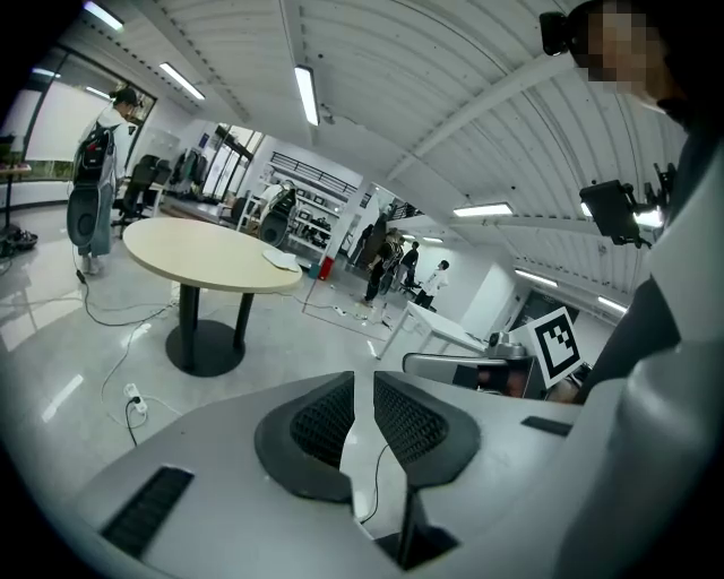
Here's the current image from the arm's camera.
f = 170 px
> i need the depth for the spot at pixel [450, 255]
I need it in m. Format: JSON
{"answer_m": 5.34}
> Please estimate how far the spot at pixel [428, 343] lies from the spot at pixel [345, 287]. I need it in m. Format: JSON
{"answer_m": 2.85}
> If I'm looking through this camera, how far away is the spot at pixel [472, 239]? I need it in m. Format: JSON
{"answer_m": 4.54}
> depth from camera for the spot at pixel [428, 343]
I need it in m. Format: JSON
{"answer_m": 1.28}
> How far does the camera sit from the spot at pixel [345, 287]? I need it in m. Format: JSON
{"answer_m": 3.94}
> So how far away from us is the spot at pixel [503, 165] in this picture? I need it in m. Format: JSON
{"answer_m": 1.57}
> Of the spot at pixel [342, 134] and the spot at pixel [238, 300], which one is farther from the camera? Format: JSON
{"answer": "spot at pixel [342, 134]"}
